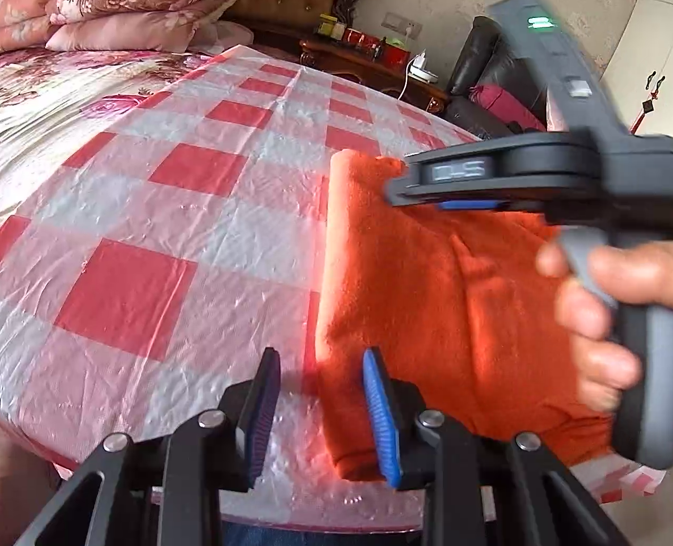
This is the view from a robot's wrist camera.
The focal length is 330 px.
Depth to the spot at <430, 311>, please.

Around 6.5 inches.

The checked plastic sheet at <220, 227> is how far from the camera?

Around 6.7 inches.

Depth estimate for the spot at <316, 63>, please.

Around 37.9 inches.

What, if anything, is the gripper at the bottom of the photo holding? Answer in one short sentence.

It isn't holding anything; its jaws are open at the near edge of the orange cloth.

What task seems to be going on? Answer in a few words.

Folding a piece of cloth.

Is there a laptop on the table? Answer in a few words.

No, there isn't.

